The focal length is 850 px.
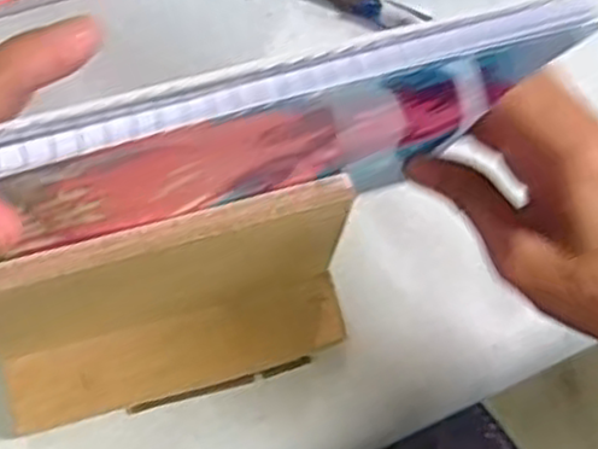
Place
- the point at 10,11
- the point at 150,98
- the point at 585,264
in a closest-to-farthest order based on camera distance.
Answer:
the point at 150,98
the point at 585,264
the point at 10,11

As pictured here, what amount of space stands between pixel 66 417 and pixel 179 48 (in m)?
0.200

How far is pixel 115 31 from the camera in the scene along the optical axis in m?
0.450

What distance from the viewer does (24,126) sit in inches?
7.17

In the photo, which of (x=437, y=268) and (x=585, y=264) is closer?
(x=585, y=264)

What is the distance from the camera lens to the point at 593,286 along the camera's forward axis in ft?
0.973

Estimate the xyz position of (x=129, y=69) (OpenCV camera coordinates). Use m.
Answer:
(-0.089, -0.082, 0.442)

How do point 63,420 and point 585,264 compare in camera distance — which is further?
point 63,420

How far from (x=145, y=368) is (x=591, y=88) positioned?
27.8 centimetres

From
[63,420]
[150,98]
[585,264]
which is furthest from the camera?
[63,420]

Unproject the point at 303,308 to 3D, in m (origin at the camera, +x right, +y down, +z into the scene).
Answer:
(0.002, 0.040, 0.404)

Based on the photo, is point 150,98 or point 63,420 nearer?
point 150,98

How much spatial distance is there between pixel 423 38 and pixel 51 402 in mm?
254

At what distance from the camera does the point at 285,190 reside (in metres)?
0.310

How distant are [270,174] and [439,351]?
154 millimetres

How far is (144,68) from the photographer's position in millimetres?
444

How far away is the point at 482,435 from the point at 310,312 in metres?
0.221

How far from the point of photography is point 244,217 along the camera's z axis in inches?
12.16

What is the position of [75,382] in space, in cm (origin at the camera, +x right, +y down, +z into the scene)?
(-10.2, 7.2, 38.0)

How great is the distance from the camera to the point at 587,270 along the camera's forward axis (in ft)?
0.964

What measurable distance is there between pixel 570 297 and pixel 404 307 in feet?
0.394

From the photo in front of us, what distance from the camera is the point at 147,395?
0.390 metres

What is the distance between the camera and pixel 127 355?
38.5cm
